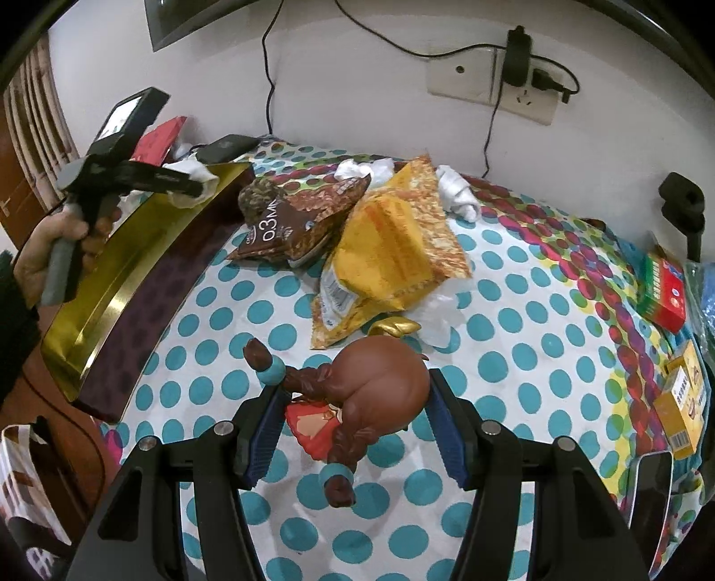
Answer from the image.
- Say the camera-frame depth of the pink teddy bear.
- There isn't a pink teddy bear in this view.
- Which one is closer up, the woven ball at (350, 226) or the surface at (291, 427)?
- I don't see any woven ball in this image.
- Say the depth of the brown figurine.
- 9.2 centimeters
